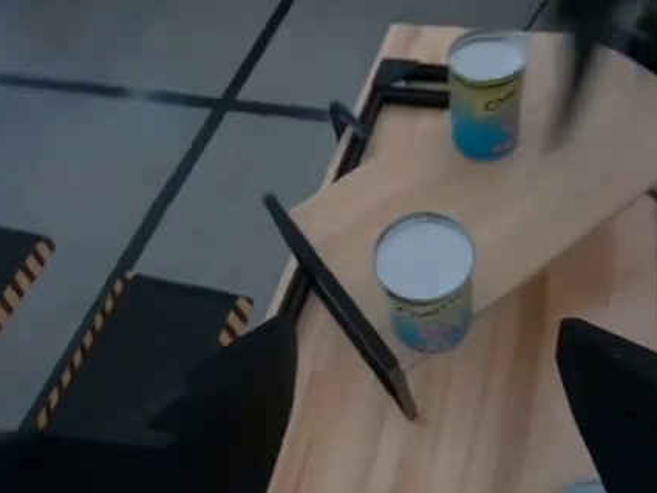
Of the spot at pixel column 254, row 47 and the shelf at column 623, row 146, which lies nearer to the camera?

The shelf at column 623, row 146.

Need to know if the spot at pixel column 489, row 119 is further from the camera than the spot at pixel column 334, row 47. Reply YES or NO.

NO.

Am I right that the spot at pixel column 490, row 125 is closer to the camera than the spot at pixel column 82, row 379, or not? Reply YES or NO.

YES.

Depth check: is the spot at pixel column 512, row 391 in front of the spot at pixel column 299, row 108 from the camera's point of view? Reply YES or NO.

YES.

